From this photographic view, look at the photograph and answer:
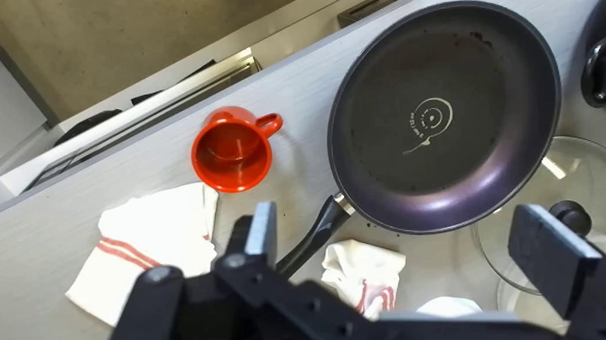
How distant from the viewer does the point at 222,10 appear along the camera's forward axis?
56.23 inches

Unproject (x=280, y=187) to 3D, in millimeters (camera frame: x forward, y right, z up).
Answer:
(614, -33, -25)

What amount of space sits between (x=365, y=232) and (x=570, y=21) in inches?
16.04

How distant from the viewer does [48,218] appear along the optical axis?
594mm

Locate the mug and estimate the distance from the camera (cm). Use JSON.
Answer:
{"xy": [232, 149], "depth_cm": 58.1}

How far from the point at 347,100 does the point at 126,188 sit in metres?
0.324

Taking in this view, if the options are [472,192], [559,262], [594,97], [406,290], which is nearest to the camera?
[559,262]

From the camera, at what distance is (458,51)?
0.566m

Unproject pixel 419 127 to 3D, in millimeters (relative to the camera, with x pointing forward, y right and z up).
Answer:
(608, 166, 61)

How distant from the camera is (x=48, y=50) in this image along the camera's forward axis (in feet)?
4.600

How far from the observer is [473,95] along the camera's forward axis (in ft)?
1.955

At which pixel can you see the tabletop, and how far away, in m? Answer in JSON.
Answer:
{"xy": [14, 269], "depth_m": 0.617}

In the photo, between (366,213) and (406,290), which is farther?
(406,290)

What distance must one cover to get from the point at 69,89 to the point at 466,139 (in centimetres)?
134.6

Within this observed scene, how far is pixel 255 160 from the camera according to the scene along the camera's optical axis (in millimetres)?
565

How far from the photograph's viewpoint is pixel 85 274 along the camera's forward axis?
2.023 feet

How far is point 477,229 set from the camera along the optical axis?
67.8cm

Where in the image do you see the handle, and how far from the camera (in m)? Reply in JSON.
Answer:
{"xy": [269, 124], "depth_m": 0.533}

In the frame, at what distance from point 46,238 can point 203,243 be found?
21.6cm

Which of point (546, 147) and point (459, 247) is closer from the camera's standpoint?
point (546, 147)
